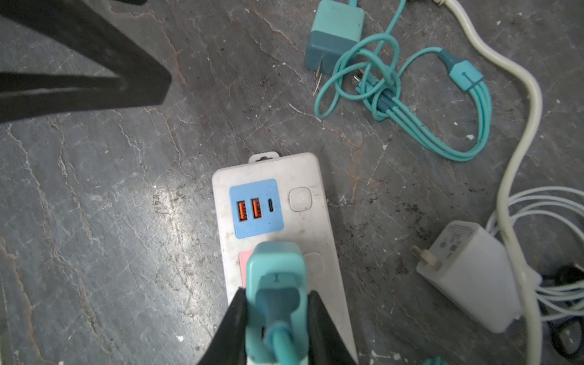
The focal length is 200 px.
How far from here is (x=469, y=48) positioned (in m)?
0.194

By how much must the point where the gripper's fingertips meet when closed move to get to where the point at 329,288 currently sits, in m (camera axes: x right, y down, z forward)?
(0.035, 0.017, 0.043)

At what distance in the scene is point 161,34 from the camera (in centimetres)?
19.2

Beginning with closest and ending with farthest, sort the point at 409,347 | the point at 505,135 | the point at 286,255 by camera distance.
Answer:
the point at 286,255 → the point at 409,347 → the point at 505,135

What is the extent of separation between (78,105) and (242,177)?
0.291 ft

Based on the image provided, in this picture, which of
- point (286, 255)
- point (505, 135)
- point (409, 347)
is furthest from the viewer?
point (505, 135)

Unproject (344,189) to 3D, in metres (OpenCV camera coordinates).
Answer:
(0.056, 0.006, 0.176)

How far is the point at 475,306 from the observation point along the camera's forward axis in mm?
137

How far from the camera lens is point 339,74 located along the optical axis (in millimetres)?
155

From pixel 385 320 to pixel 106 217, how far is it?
0.788 feet

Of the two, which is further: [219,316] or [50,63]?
[50,63]

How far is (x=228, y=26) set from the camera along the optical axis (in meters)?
0.194

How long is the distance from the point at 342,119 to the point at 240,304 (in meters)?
0.160

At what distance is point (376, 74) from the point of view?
0.190 m

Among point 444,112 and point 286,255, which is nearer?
point 286,255

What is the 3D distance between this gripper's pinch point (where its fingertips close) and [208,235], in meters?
0.095

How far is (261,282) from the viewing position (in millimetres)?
82

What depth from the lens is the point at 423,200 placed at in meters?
0.175

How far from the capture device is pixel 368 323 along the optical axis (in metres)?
0.162

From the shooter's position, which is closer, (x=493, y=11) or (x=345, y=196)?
(x=345, y=196)

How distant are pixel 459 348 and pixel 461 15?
0.272m

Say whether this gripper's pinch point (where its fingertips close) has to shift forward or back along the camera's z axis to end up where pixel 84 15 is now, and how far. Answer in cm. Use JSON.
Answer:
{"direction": "back", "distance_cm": 3.8}

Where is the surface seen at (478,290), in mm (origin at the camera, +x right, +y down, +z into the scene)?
(135, 69, 138)

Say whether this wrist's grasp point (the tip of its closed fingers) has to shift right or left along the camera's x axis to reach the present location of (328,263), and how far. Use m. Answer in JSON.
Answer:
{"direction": "right", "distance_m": 0.034}

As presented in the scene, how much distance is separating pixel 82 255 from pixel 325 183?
0.678ft

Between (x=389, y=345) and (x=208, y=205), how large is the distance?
0.178 m

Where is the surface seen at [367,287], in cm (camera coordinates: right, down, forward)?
(7.2, 8.0, 16.5)
